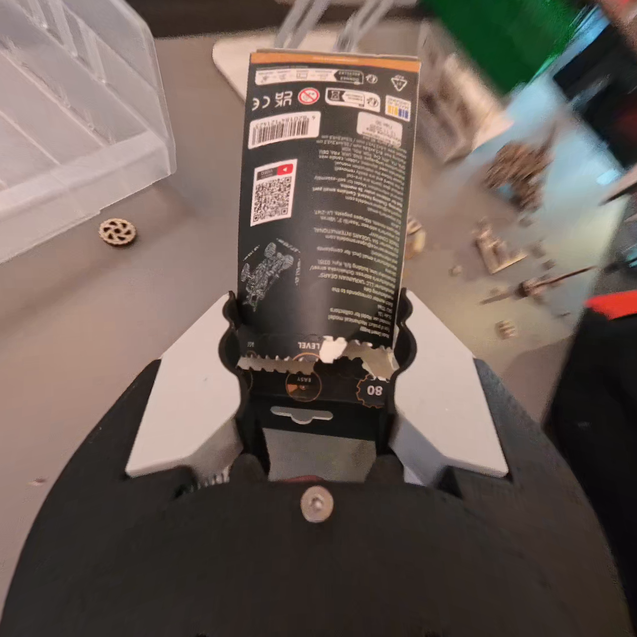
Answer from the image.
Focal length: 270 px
Operator: Which is nearer to us in this shot, the surface at x=219, y=413 or the surface at x=609, y=422? Reply in plain English.
Robot: In this photo, of the surface at x=219, y=413 and the surface at x=609, y=422, the one closer to the camera is the surface at x=219, y=413.
Operator: Let me check the distance from the surface at x=32, y=284 to the surface at x=49, y=328. Reply in plain English.
Robot: From the surface at x=32, y=284 to the surface at x=49, y=328 it is 3.1 centimetres.
Operator: closer one? the surface at x=40, y=286 / the surface at x=286, y=327
Reply in plain English.
Robot: Measured from the camera, the closer of the surface at x=40, y=286 and the surface at x=286, y=327 is the surface at x=286, y=327.
Operator: Is the surface at x=32, y=284 in excess of 9.5 centimetres from the lens?
Robot: Yep
Operator: Which has the larger distance to the camera, the surface at x=537, y=335 or the surface at x=49, y=328? Reply in plain English.
Robot: Out of the surface at x=537, y=335 and the surface at x=49, y=328, the one further from the camera is the surface at x=537, y=335.
Operator: Find the real distance, not the image one, between the surface at x=219, y=413 and the surface at x=40, y=286. Reply in plain English.
Robot: The surface at x=40, y=286 lies at a distance from the surface at x=219, y=413 of about 18.7 centimetres.
